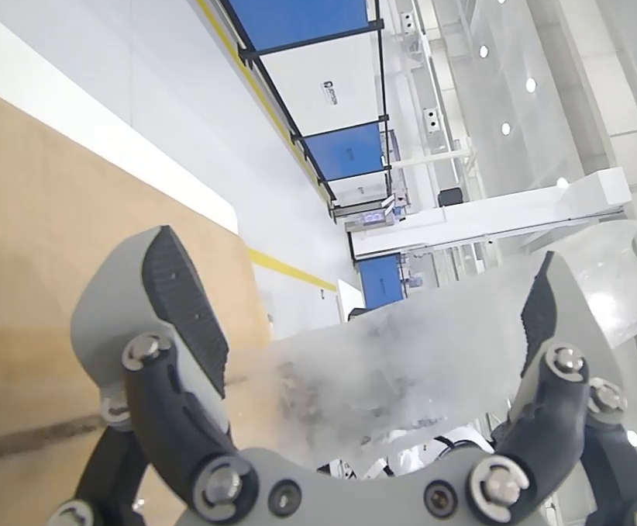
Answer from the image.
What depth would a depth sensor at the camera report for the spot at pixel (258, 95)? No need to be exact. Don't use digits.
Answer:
three hundred twenty-eight centimetres
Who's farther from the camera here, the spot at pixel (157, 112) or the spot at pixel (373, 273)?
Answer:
the spot at pixel (373, 273)
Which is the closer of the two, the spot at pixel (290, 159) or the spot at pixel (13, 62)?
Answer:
the spot at pixel (13, 62)
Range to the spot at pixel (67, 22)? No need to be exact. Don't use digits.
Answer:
one hundred twenty-five centimetres
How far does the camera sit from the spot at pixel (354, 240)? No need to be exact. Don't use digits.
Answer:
seven hundred sixty-one centimetres
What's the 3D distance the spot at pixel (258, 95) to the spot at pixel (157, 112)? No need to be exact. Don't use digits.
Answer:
one hundred seventy-four centimetres
